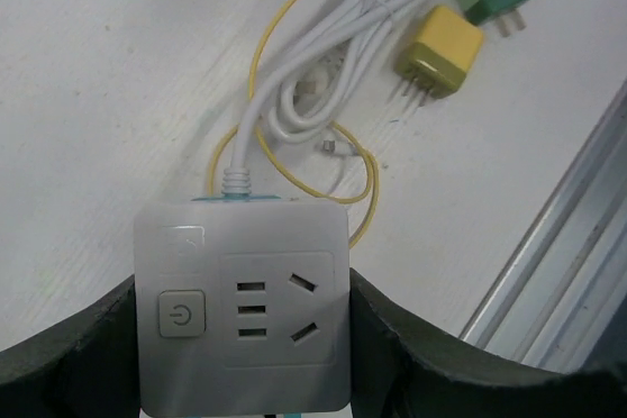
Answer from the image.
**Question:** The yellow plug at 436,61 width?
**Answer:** The yellow plug at 436,61: about 42 mm.

